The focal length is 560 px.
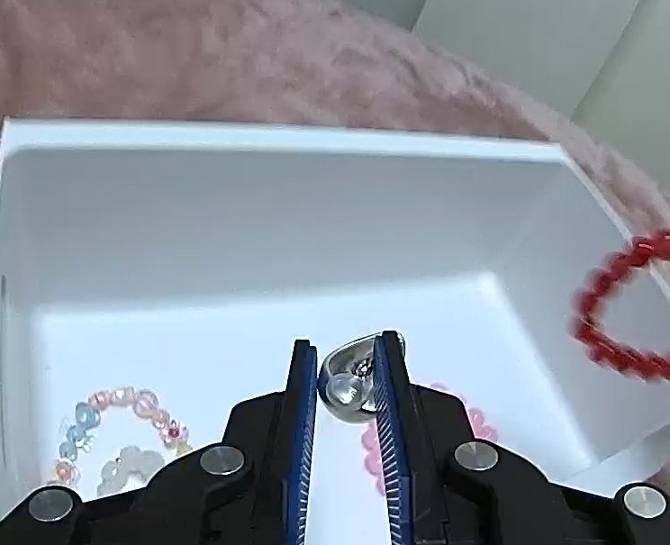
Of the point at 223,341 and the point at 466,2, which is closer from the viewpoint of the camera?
the point at 223,341

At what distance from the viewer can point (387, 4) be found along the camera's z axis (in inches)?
54.42

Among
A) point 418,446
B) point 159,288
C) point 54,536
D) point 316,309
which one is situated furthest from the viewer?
point 316,309

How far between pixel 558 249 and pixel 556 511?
0.261 m

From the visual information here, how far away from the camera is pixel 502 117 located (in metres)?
0.497

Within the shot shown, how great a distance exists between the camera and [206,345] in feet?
0.863

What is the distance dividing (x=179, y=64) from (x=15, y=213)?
10.18 inches

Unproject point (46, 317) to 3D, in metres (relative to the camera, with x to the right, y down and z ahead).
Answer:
(-0.138, 0.024, 0.239)

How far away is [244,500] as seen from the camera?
0.079 meters

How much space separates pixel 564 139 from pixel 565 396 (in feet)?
1.080

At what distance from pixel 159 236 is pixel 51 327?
7.3 cm

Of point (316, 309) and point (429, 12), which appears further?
point (429, 12)

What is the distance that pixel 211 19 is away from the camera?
1.487 ft

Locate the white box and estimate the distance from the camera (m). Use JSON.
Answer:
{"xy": [239, 179], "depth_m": 0.223}

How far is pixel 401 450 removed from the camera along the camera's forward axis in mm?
87

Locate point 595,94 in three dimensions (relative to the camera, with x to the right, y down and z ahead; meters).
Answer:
(0.555, -0.366, 1.036)

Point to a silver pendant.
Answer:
[348, 375]

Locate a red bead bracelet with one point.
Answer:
[658, 304]

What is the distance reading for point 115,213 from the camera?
213mm

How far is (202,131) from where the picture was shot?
0.208 metres
